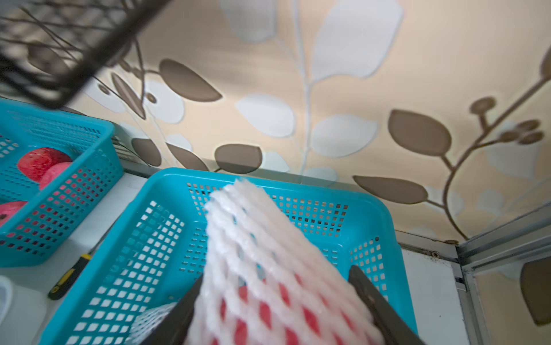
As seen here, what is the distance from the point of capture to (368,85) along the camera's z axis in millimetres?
194

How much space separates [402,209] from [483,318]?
17.2 centimetres

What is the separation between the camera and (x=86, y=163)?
32.9cm

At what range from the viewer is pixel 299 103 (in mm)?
228

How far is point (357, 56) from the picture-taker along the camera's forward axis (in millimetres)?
178

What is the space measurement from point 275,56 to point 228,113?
10.4cm

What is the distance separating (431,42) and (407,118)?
0.069m

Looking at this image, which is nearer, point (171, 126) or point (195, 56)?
point (195, 56)

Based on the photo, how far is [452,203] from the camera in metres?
0.279

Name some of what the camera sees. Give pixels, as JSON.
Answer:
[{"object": "white foam net", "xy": [268, 268]}]

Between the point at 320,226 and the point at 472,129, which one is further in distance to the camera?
the point at 320,226

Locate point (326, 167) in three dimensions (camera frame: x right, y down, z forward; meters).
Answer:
(0.071, -0.002, 0.294)

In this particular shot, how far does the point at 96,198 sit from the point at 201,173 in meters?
0.254

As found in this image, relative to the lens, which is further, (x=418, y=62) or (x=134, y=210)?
(x=134, y=210)

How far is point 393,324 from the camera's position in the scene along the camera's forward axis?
63mm

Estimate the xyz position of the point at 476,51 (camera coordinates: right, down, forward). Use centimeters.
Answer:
(15.7, -8.8, 15.4)

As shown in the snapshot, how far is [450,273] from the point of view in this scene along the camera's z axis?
306 mm

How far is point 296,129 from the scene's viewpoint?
10.11 inches
